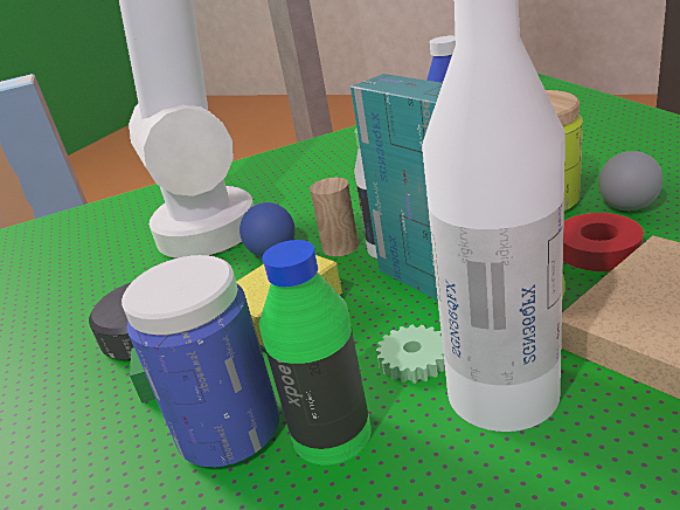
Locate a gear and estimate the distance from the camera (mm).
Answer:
(411, 353), 476 mm

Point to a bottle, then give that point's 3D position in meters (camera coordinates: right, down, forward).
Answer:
(495, 199), at (0.080, -0.028, 0.329)

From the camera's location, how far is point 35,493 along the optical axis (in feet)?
1.42

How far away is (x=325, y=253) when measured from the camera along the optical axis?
65.1 cm

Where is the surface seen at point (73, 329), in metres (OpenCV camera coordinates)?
(-0.254, 0.071, 0.608)

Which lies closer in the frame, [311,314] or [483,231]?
[483,231]

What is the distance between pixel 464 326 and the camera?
381 mm

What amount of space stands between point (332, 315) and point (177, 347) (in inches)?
3.62

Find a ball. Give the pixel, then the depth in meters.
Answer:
(630,180), 0.592 meters

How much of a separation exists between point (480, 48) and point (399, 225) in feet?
0.81

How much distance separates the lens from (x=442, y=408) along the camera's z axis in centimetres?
43.8

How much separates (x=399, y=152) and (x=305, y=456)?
240mm

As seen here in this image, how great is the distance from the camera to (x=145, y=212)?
0.82 metres

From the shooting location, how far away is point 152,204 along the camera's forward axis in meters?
0.84

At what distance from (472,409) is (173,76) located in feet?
1.38

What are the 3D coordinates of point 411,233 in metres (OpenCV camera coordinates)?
(0.060, -0.018, 0.537)

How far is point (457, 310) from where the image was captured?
1.245 feet

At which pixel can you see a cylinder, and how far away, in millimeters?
[334, 216], 622 millimeters

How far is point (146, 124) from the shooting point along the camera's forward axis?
2.078 ft
